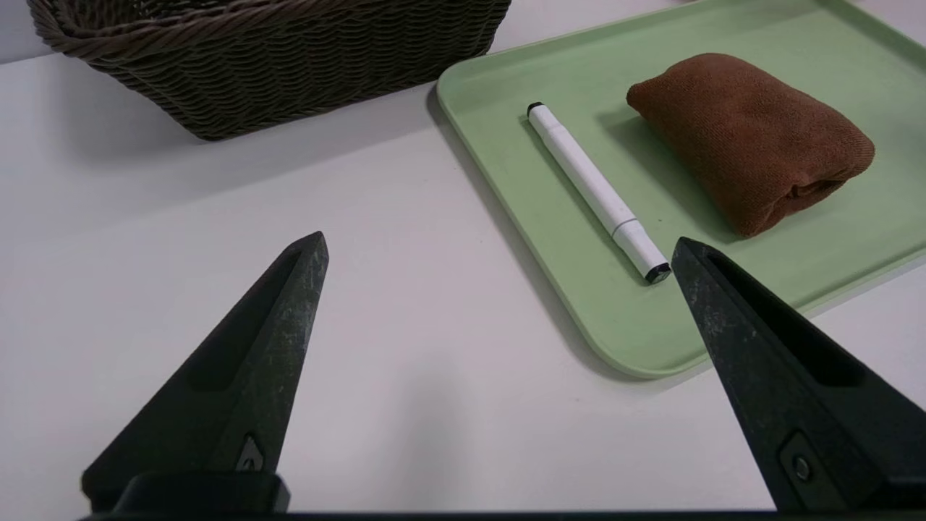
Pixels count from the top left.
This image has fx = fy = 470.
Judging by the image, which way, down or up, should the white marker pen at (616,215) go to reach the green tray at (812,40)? up
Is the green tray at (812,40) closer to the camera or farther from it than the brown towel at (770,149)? farther
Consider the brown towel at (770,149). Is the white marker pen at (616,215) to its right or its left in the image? left
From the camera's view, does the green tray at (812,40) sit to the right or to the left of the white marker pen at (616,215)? right
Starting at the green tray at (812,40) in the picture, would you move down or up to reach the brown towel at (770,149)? down
